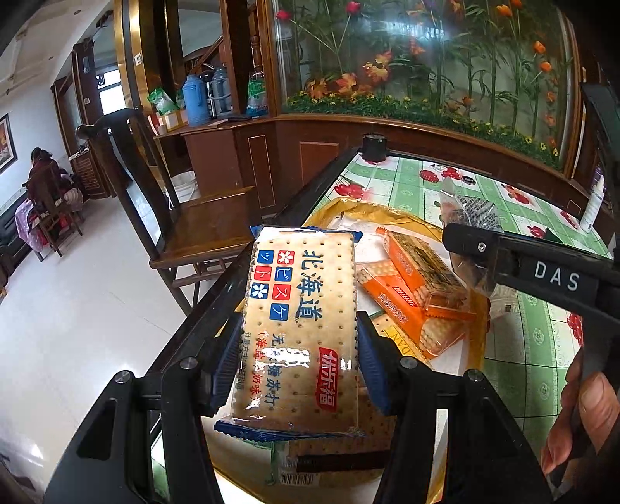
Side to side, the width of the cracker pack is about 2in.
